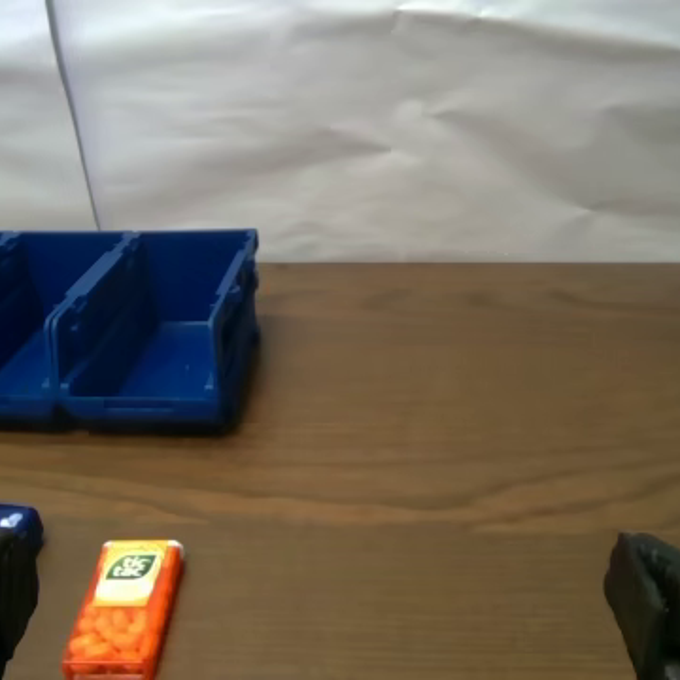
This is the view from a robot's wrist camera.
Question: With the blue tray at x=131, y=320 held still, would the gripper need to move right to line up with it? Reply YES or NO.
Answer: NO.

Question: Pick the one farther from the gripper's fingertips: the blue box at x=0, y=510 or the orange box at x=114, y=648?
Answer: The blue box.

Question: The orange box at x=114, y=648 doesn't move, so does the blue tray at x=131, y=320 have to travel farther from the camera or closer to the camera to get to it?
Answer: Closer.

